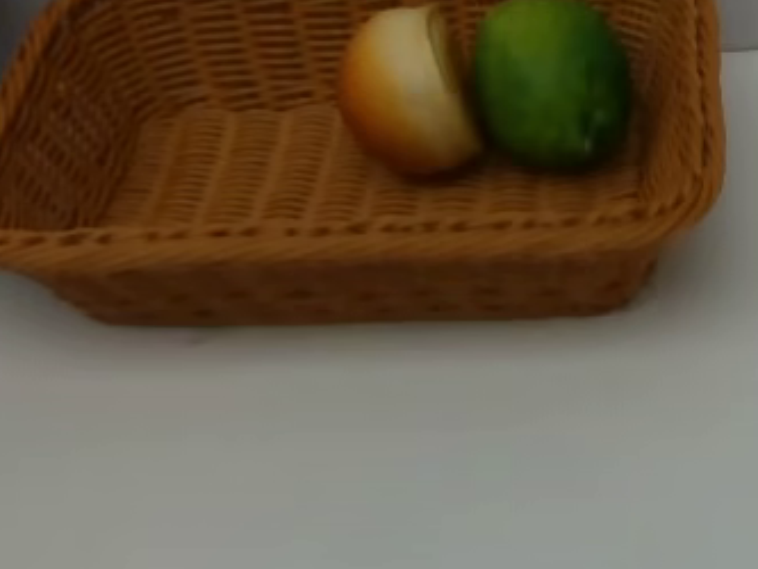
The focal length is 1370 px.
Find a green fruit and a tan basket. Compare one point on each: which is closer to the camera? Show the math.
Green fruit: pixel (551, 67), depth ≈ 52.2 cm
Tan basket: pixel (162, 165), depth ≈ 58.5 cm
Compare the depths: 52.2 < 58.5
Closer to the camera: green fruit
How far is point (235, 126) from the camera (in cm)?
60.1
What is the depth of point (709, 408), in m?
0.48
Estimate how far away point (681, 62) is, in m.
0.54
